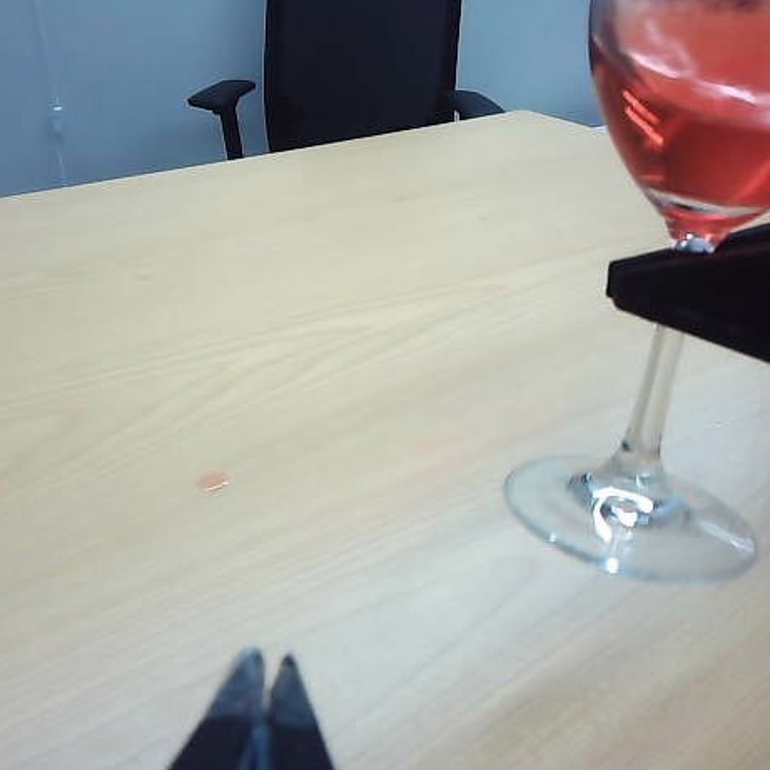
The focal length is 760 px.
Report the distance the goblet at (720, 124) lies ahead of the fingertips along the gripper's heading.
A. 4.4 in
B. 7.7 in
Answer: A
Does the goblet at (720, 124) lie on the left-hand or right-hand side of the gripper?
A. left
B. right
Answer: B
